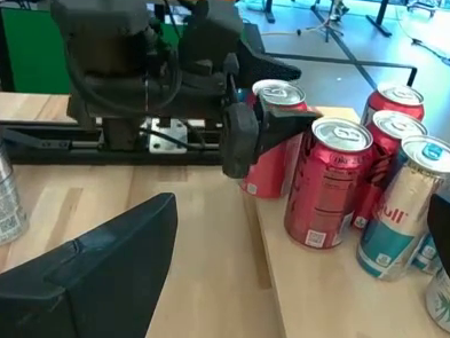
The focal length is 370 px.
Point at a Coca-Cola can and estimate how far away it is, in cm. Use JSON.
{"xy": [333, 159], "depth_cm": 30.9}
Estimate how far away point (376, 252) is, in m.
0.338
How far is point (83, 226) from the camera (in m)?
0.409
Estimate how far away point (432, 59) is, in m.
3.826
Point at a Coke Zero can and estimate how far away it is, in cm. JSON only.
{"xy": [397, 99], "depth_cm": 40.5}
